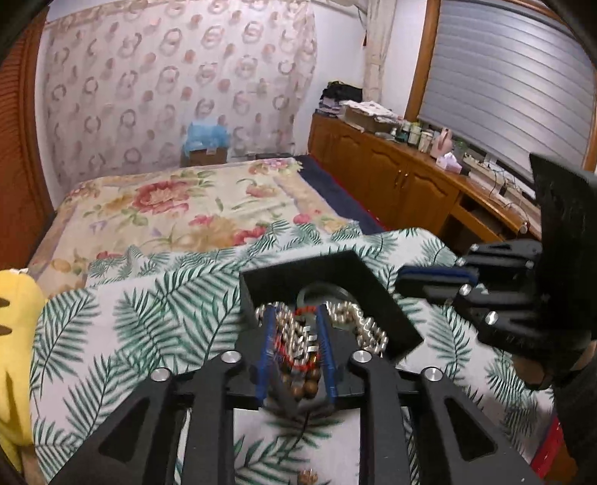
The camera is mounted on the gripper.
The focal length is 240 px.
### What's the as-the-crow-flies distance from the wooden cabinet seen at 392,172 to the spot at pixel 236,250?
1184 mm

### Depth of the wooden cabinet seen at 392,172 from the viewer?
1420 mm

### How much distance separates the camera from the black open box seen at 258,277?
214 mm

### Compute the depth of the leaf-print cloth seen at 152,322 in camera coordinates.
200 mm

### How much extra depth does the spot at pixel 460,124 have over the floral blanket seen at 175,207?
416 mm

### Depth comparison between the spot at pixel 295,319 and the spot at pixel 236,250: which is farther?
the spot at pixel 236,250

